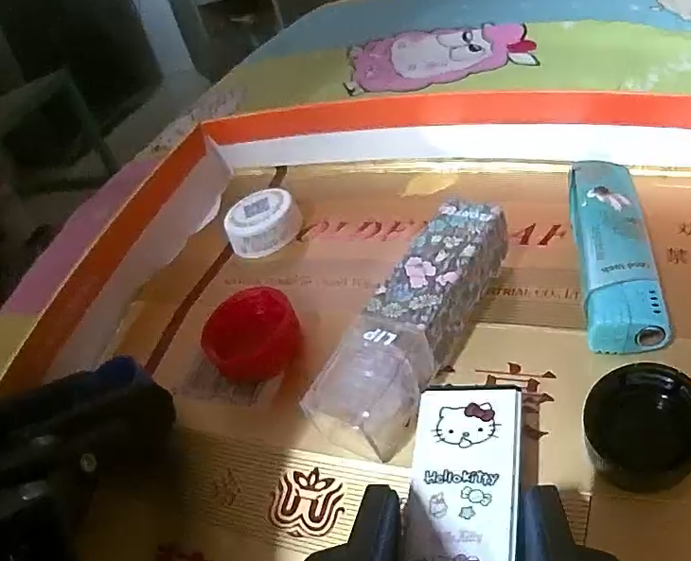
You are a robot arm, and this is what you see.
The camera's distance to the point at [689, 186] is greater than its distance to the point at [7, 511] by 9 cm.
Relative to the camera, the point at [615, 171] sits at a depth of 18 cm.
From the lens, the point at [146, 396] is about 16 cm away.
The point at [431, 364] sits 15 cm from the camera.
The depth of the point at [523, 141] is 21 cm.
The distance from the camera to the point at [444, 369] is 15 cm.
